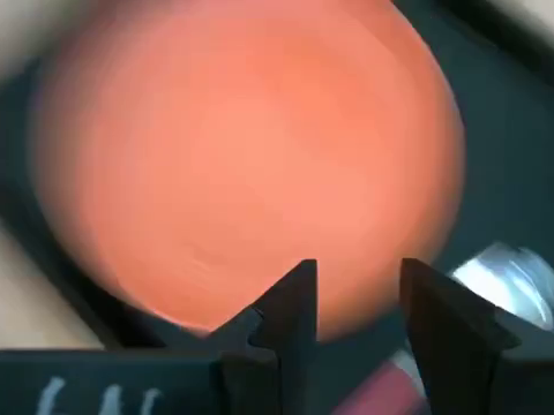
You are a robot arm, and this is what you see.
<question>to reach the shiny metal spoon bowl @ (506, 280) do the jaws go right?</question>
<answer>Yes.</answer>
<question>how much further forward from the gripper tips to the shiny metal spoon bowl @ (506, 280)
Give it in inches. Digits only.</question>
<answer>4.6</answer>
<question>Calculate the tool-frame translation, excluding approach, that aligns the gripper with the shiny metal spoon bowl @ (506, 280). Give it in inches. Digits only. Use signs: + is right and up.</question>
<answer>4.4, -2.9</answer>
